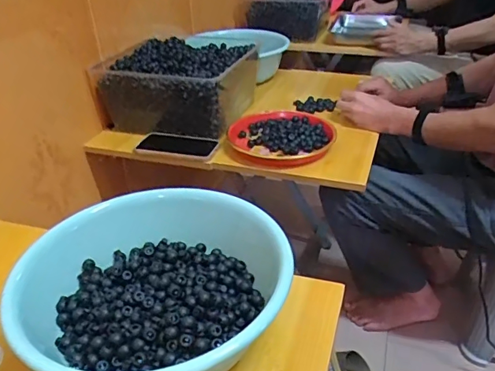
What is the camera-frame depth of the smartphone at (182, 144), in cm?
93.0
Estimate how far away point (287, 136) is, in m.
0.925
